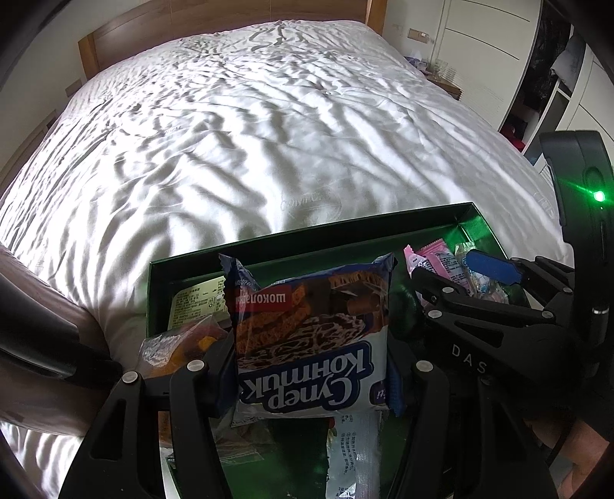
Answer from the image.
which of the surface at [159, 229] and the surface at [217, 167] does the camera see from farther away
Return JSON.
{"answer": "surface at [217, 167]"}
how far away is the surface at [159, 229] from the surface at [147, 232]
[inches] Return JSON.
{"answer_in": 0.5}
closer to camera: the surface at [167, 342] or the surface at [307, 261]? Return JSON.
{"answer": "surface at [167, 342]"}
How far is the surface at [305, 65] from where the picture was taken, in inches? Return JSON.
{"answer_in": 17.7}
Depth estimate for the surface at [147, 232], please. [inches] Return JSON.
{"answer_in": 6.8}
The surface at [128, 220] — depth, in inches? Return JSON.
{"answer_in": 7.1}
